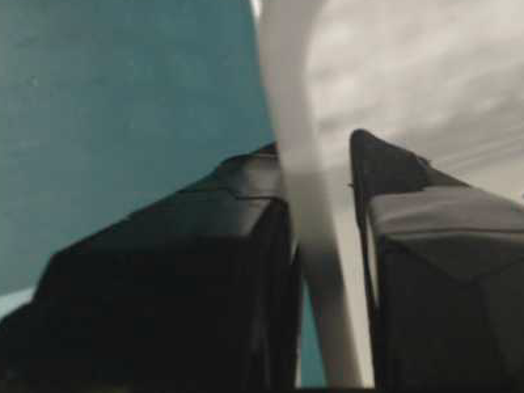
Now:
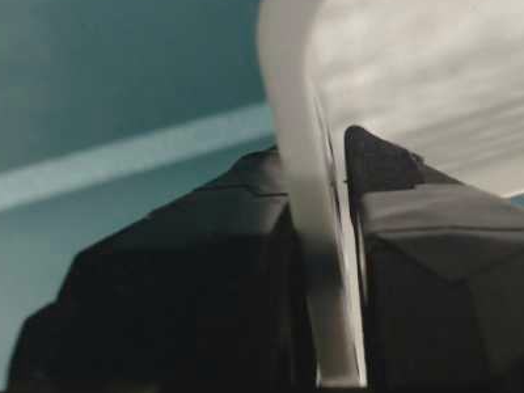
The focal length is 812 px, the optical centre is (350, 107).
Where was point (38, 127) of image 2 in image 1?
[62, 233]
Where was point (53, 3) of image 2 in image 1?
[87, 97]
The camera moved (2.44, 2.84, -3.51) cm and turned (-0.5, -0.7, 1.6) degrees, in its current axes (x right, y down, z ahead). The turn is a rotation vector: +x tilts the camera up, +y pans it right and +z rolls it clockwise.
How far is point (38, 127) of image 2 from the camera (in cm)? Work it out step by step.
Match in image 1: (62, 233)
Lens distortion: small
Corrected for the turn = (62, 233) rotated by (0.5, 0.7, -1.6) degrees = (77, 233)
Parallax in y = 233 - 127 = 106 px
Pixels from centre = 233 - 107 = 126 px
Depth = (focal length · move down - pixels from centre · move ahead) / parallax = (812 · 2.84 - 126 · (-3.51)) / 106 = (2306.08 - (-442.26)) / 106 = 2748.34 / 106 = 25.9 cm
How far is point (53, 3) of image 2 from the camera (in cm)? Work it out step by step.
Match in image 1: (87, 97)
Lens distortion: small
Corrected for the turn = (87, 97) rotated by (0.5, 0.7, -1.6) degrees = (98, 97)
Parallax in y = 97 - 3 = 94 px
Pixels from centre = 97 - 107 = -10 px
Depth = (focal length · move down - pixels from centre · move ahead) / parallax = (812 · 2.84 - (-10) · (-3.51)) / 94 = (2306.08 - 35.1) / 94 = 2270.98 / 94 = 24.2 cm
